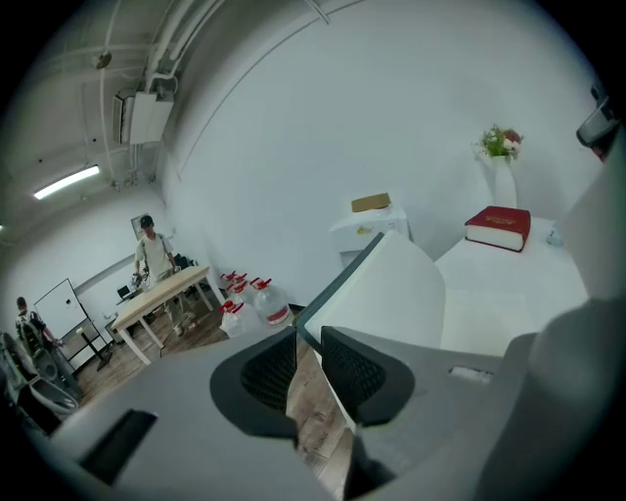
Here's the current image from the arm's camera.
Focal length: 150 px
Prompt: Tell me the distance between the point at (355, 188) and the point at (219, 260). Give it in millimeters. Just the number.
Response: 2215

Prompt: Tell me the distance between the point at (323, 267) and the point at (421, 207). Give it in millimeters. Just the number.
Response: 776

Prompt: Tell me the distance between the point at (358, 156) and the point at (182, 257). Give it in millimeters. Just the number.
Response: 4515

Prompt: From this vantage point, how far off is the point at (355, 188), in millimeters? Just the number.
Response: 783

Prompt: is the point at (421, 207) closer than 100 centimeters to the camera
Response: yep

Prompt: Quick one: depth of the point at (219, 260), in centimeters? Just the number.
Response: 210.1

